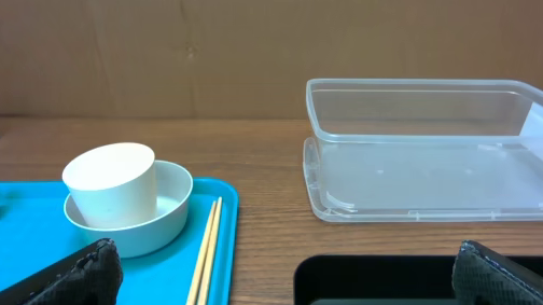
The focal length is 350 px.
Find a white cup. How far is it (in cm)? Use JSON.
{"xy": [108, 176], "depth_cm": 31.3}
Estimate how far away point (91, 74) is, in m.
0.61
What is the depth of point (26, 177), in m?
0.47
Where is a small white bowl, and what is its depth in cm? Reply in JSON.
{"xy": [141, 238], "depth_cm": 32.2}
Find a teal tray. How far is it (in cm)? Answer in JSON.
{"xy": [4, 251], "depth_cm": 33.9}
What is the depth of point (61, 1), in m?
0.55
